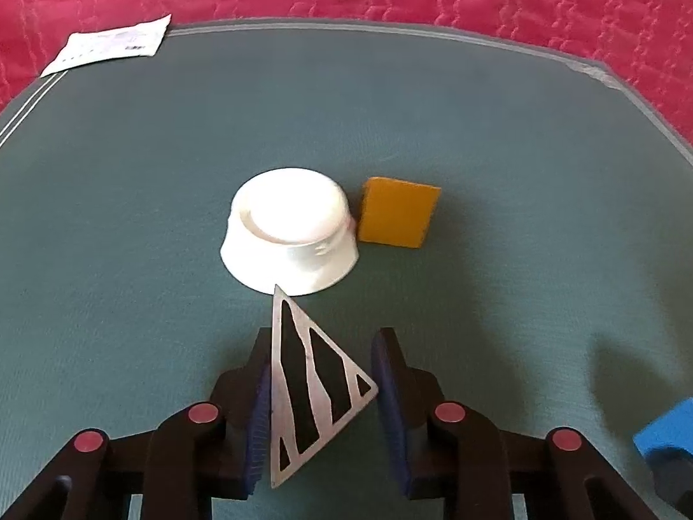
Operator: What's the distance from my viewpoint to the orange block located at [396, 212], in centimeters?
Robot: about 17.2 centimeters
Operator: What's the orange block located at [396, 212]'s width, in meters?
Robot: about 0.031 meters
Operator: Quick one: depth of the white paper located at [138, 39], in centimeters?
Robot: about 36.6 centimeters
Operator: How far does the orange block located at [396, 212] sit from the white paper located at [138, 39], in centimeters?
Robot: about 37.9 centimeters
